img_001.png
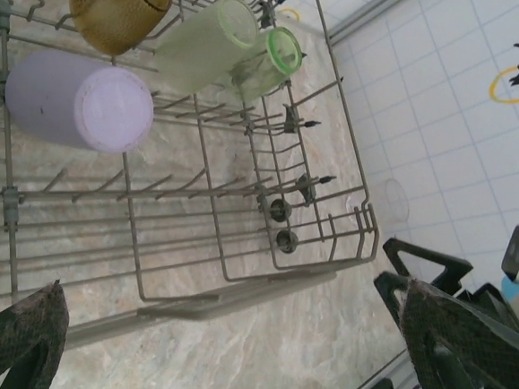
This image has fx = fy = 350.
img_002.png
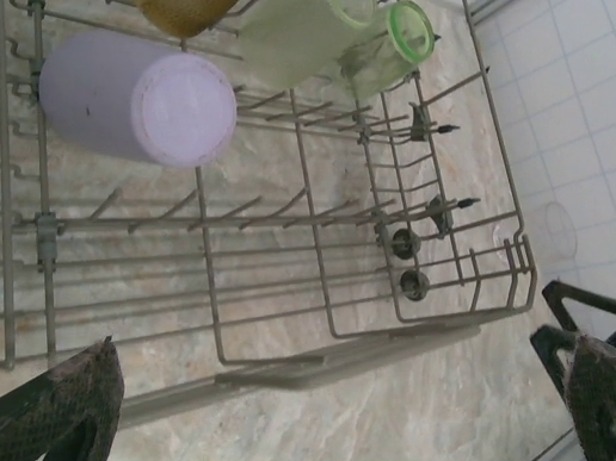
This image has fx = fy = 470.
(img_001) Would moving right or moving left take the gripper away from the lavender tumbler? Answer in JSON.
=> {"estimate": "right"}
